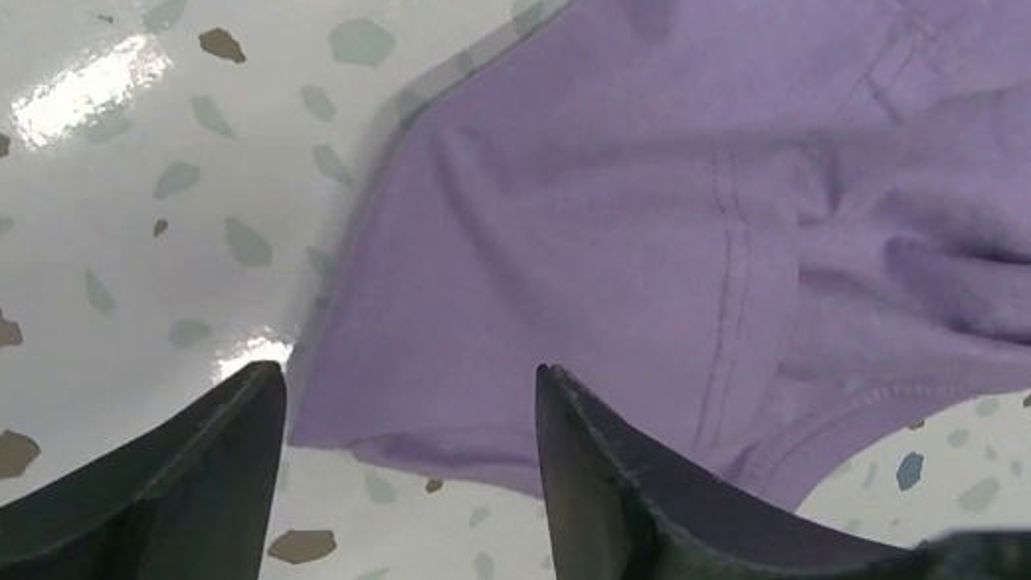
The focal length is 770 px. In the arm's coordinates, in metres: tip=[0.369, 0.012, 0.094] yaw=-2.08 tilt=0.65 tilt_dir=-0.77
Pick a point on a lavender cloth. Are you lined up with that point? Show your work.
Lavender cloth: at (756, 194)
Going straight down, the gripper lands at: (368, 286)
Gap right in the picture: about 0.128 m
Gap up in the picture: about 0.020 m
Picture right, in the arm's axes = (cos(yaw), sin(yaw)) = (cos(-2.08), sin(-2.08)) = (-0.487, -0.873)
Picture up, in the arm's axes = (-sin(yaw), cos(yaw)) = (0.873, -0.487)
Move = gap right * picture right + gap up * picture up = 0.128 * (-0.487, -0.873) + 0.020 * (0.873, -0.487) = (-0.045, -0.121) m
New position = tip + move = (0.369, 0.012) + (-0.045, -0.121) = (0.324, -0.109) m
Distance to move = sqrt((-0.045)^2 + (-0.121)^2) = 0.129 m
Lined up (within 0.02 m)? 0.129 >= 0.02, so no
